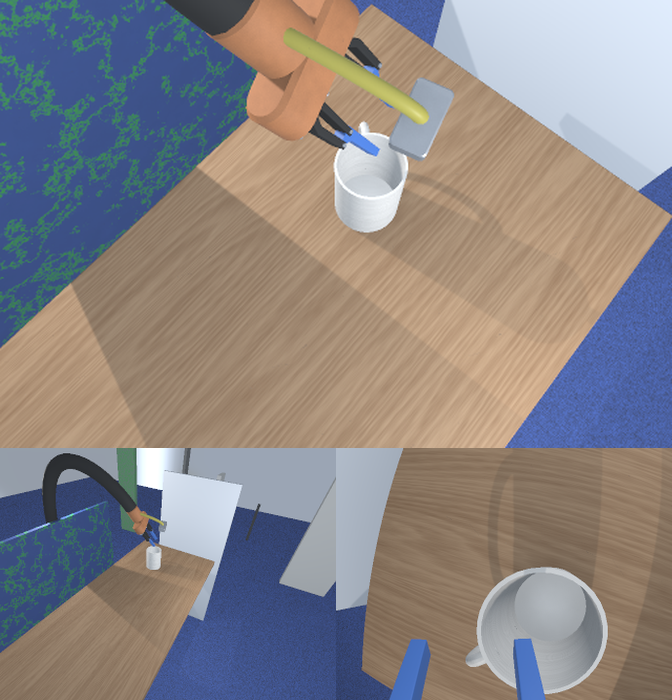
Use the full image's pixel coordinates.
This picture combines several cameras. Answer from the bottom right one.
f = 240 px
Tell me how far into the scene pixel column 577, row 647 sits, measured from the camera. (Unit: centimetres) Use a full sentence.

The camera is separated from pixel column 577, row 647 by 19.1 cm.

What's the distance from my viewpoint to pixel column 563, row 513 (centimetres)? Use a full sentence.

Pixel column 563, row 513 is at a depth of 24.5 cm.

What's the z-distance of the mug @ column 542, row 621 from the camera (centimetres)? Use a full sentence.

Measured from the camera, the mug @ column 542, row 621 is 25.0 cm away.

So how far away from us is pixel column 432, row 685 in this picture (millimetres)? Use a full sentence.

The camera sees pixel column 432, row 685 at a depth of 292 mm.

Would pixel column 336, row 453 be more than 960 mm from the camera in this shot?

No.

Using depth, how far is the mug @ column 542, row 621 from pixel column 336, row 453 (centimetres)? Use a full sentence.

distance from the mug @ column 542, row 621 to pixel column 336, row 453 is roughly 55.9 cm

